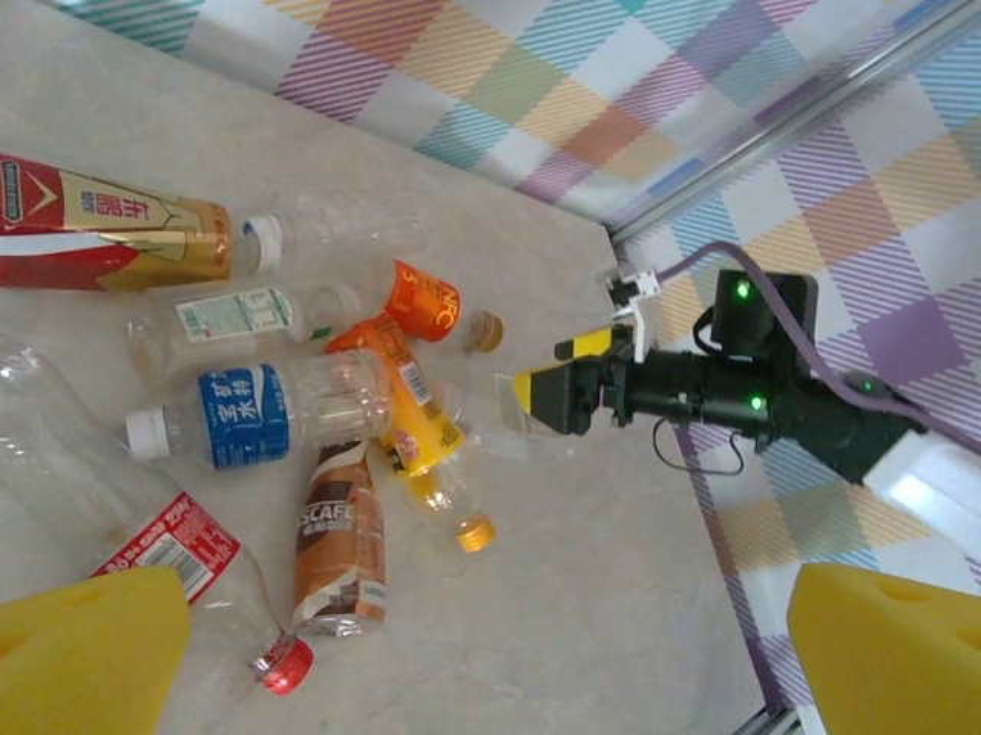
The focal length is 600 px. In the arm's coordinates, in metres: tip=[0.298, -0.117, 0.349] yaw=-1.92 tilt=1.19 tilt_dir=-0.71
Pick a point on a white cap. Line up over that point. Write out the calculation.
White cap: pixel (144, 424)
Spot straight below the gripper: (40, 722)
Offset right in the image: about -0.007 m, after correcting for the viewing angle (in raw pixels, the point is right of the landing spot)
Offset up in the image: about 0.150 m
Image right, in the arm's axes = (cos(yaw), sin(yaw)) = (cos(-1.92), sin(-1.92)) = (-0.342, -0.940)
Image up, in the arm's axes = (-sin(yaw), cos(yaw)) = (0.940, -0.342)
Move = offset right * image right + offset up * image up = -0.007 * (-0.342, -0.940) + 0.150 * (0.940, -0.342) = (0.143, -0.045) m
Target = tip + move = (0.298, -0.117) + (0.143, -0.045) = (0.441, -0.162) m
Distance to move = sqrt(0.143^2 + (-0.045)^2) = 0.150 m
Lined up before moving (within 0.02 m)? 0.150 >= 0.02, so no
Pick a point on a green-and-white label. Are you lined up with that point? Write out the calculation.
Green-and-white label: pixel (261, 310)
Spot straight below the gripper: (40, 722)
Offset right in the image: about 0.032 m
Offset up in the image: about 0.238 m
Image right, in the arm's axes = (cos(yaw), sin(yaw)) = (cos(-1.92), sin(-1.92)) = (-0.342, -0.940)
Image up, in the arm's axes = (-sin(yaw), cos(yaw)) = (0.940, -0.342)
Move = offset right * image right + offset up * image up = 0.032 * (-0.342, -0.940) + 0.238 * (0.940, -0.342) = (0.213, -0.111) m
Target = tip + move = (0.298, -0.117) + (0.213, -0.111) = (0.511, -0.228) m
Distance to move = sqrt(0.213^2 + (-0.111)^2) = 0.240 m
Lined up (within 0.02 m)? 0.240 >= 0.02, so no
